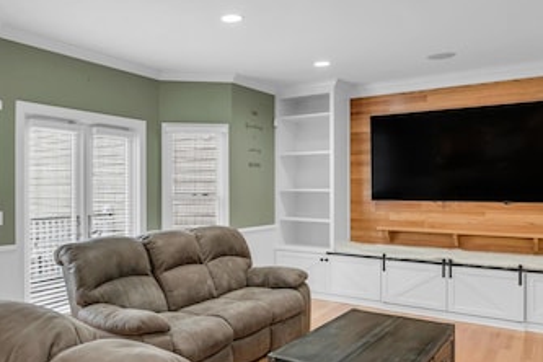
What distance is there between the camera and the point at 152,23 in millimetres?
3801

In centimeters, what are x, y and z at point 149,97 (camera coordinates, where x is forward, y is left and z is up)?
(522, 132, 90)

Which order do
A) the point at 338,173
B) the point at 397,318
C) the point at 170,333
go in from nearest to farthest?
the point at 170,333, the point at 397,318, the point at 338,173

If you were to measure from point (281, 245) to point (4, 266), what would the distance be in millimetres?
3631

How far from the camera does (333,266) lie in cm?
619

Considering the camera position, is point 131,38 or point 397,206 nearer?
point 131,38

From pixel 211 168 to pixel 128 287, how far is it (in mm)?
2294

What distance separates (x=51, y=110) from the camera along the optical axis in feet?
13.3

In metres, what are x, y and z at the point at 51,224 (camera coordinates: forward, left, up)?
(4.09, 1.92, -0.38)

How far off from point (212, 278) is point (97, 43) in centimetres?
228

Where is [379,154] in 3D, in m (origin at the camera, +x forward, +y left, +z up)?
(6.41, -1.25, 0.32)

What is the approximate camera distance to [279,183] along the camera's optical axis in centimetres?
657

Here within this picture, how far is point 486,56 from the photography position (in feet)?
17.5

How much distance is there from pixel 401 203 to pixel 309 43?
2592mm

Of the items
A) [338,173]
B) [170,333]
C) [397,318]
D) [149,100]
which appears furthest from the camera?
[338,173]

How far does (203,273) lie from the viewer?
415 centimetres

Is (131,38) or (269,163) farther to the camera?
(269,163)

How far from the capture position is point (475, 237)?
19.8 feet

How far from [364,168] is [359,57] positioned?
1.76 m

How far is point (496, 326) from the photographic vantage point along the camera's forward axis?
5362 millimetres

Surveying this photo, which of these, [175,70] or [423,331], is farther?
[175,70]

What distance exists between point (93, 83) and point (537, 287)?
15.1 feet

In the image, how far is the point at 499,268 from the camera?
5336 millimetres
